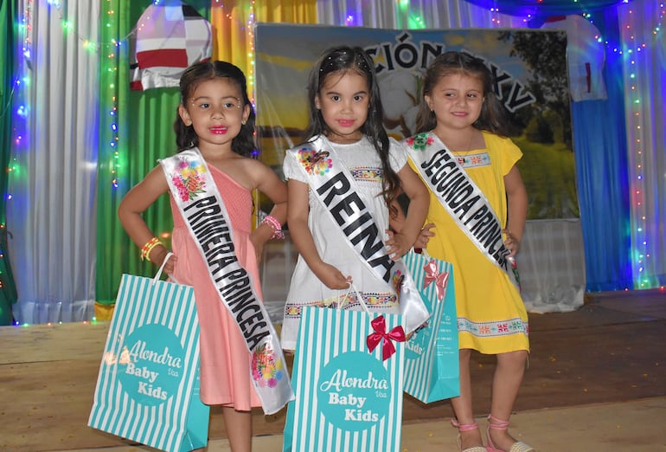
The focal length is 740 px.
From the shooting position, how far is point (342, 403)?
172 centimetres

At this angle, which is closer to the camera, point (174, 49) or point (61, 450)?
point (61, 450)

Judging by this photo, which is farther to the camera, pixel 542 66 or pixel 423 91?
pixel 542 66

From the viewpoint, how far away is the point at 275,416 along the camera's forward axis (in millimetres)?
2480

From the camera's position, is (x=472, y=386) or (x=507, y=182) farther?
(x=472, y=386)

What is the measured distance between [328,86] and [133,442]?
3.99 feet

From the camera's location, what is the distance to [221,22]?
498 centimetres

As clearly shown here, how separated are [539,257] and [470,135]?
3.31 metres

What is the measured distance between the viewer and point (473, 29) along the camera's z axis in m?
5.11

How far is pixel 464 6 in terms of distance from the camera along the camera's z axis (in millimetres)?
5504

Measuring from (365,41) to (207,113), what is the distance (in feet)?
10.6

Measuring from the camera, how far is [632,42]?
5.80 m

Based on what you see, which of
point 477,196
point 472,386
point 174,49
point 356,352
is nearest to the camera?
point 356,352

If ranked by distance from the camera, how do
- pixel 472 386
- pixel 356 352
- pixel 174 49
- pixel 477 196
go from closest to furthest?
1. pixel 356 352
2. pixel 477 196
3. pixel 472 386
4. pixel 174 49

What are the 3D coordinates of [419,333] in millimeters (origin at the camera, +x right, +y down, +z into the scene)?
(233, 289, 1988)

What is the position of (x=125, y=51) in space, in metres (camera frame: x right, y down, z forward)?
(-1.35, -1.13, 4.82)

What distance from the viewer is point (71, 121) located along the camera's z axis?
4.84m

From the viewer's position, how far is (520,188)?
219cm

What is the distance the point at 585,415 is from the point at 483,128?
999 millimetres

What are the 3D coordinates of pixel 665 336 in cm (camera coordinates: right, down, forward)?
(169, 56, 378)

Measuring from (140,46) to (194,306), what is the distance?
3382 mm

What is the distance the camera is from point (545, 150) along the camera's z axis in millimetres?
5219

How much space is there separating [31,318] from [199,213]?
346 centimetres
